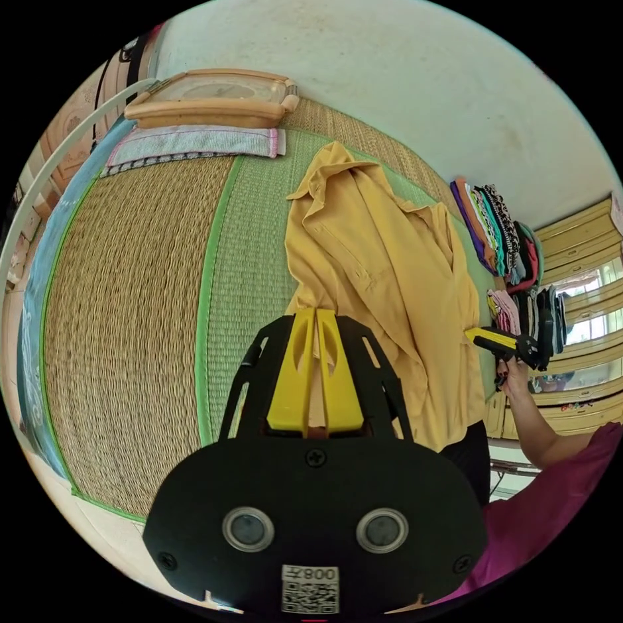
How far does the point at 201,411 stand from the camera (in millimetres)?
183

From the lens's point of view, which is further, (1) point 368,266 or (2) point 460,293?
(2) point 460,293

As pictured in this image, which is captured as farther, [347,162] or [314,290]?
[347,162]

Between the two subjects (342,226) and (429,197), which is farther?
(429,197)

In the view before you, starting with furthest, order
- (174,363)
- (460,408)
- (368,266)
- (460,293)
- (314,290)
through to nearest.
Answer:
(460,293) > (460,408) > (368,266) > (314,290) > (174,363)

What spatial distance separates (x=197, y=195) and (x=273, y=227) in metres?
0.138

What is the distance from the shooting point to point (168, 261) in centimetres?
19.9

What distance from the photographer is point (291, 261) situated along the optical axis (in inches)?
10.03

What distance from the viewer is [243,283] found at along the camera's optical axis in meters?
0.236

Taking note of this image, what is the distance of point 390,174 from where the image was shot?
45.4 cm

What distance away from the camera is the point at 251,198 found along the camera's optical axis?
0.262 meters

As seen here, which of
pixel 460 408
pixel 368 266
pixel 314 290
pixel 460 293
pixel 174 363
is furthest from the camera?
pixel 460 293

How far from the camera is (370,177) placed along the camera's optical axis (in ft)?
1.111

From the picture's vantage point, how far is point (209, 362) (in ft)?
0.658

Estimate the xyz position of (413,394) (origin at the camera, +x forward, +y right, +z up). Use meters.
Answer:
(0.304, 0.197, -0.157)

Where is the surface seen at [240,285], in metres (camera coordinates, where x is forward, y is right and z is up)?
(0.234, -0.093, 0.035)

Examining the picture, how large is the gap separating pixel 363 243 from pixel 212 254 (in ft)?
0.806

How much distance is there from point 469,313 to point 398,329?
1.261 feet

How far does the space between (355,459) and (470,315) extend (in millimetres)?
660

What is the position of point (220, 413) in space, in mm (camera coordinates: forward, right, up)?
(191, -112, -124)

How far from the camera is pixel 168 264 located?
0.652 ft

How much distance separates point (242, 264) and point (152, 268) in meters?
0.126

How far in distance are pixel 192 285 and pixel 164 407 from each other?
0.517ft
